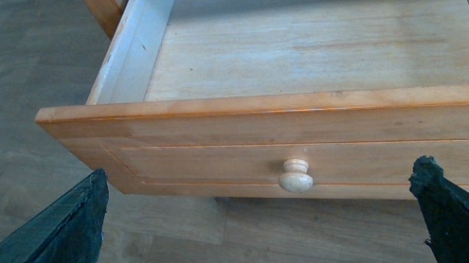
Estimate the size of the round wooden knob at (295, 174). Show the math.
Actual size ≈ 2.3 cm
Opposite edges: (295, 159), (295, 192)
Apparent size = 192 − 159 = 33 px
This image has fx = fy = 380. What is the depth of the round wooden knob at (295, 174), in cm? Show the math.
Distance from the camera = focal length × actual size ÷ apparent size = 380 × 2.3 ÷ 33 = 26.5 cm
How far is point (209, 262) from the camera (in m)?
0.589
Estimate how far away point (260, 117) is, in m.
0.236
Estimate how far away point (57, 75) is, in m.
0.975
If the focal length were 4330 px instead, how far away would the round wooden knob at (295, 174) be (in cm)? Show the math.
Distance from the camera = focal length × actual size ÷ apparent size = 4330 × 2.3 ÷ 33 = 301.8 cm
